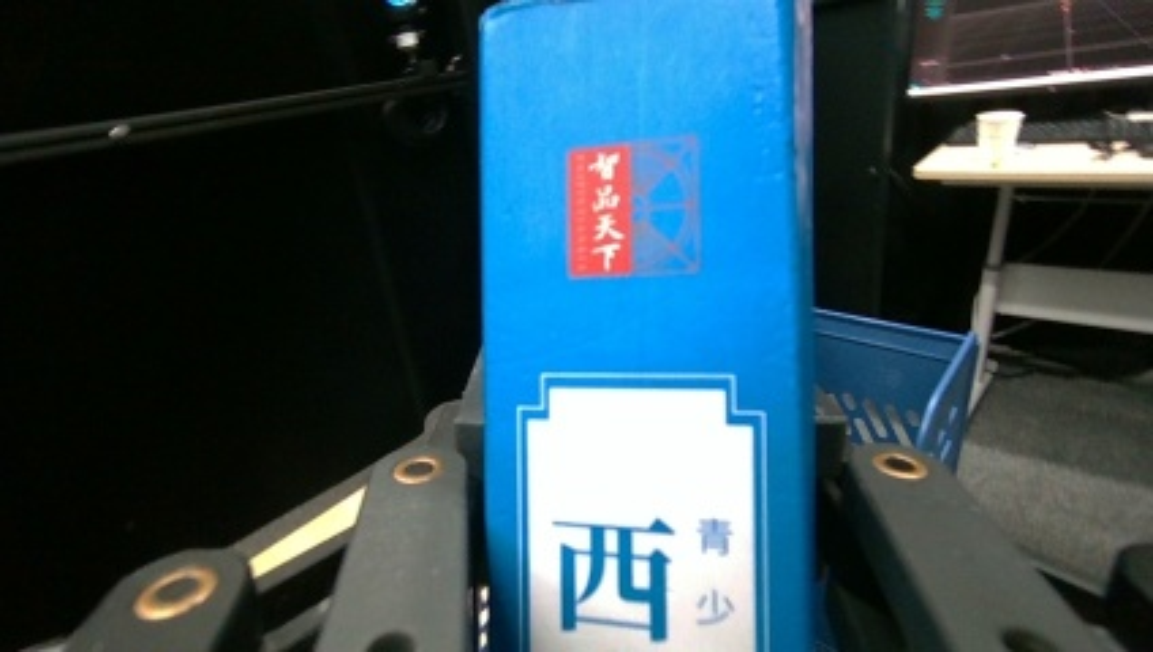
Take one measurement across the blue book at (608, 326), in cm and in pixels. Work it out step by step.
Actual size ≈ 3.7 cm
Edge pixels: (482, 328), (806, 324)
Size in pixels = √((806 − 482)² + (328 − 324)²) = 324 px
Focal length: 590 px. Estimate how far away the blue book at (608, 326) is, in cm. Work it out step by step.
Depth = focal length × actual size / size in pixels = 590 × 3.7 / 324 = 6.7 cm
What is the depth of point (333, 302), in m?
1.383
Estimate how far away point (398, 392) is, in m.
1.582
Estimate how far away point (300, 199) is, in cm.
127.3
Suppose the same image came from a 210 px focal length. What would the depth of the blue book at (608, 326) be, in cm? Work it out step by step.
Depth = focal length × actual size / size in pixels = 210 × 3.7 / 324 = 2.4 cm
